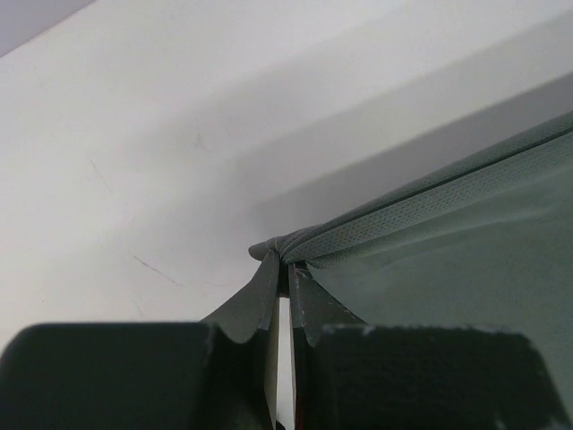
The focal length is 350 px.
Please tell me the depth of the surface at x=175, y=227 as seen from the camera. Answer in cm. It's about 23.8 cm away.
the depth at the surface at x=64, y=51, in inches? Roughly 9.6 in.
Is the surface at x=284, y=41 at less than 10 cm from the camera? No
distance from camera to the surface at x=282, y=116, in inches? It's roughly 8.5 in from the lens.
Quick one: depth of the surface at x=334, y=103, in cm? The depth is 20.8 cm.
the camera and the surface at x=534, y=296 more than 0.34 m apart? No
